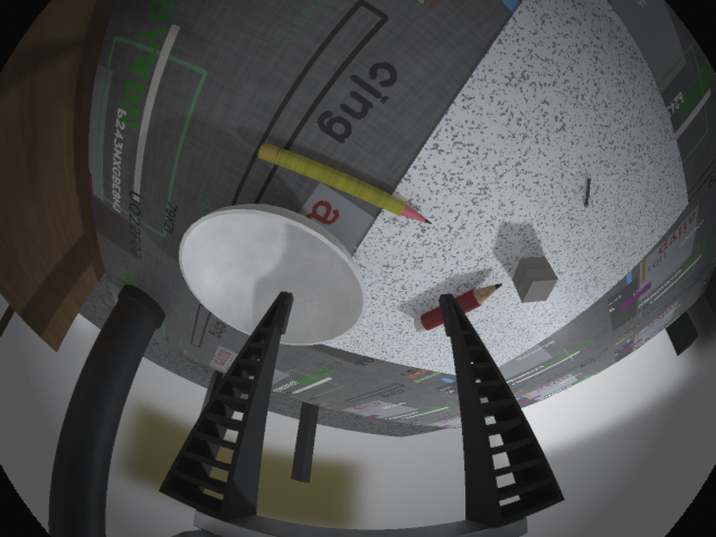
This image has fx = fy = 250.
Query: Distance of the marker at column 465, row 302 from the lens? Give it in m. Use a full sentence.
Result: From the viewpoint of this photo, the marker at column 465, row 302 is 0.220 meters away.
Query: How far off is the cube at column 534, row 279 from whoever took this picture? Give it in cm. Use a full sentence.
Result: From where the picture was taken, the cube at column 534, row 279 is about 17.6 centimeters away.
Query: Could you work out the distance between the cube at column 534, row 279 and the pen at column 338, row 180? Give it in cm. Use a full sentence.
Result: In the real scene, the cube at column 534, row 279 and the pen at column 338, row 180 are separated by 17.3 centimeters, point to point.
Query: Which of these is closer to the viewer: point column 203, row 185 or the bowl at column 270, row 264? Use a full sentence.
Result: Comparing how far point column 203, row 185 and the bowl at column 270, row 264 are from the camera, the nearer is point column 203, row 185.
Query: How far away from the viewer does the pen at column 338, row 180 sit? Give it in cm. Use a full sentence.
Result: Measured from the camera, the pen at column 338, row 180 is 15.0 centimeters away.
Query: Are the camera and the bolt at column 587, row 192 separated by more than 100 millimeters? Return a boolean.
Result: true
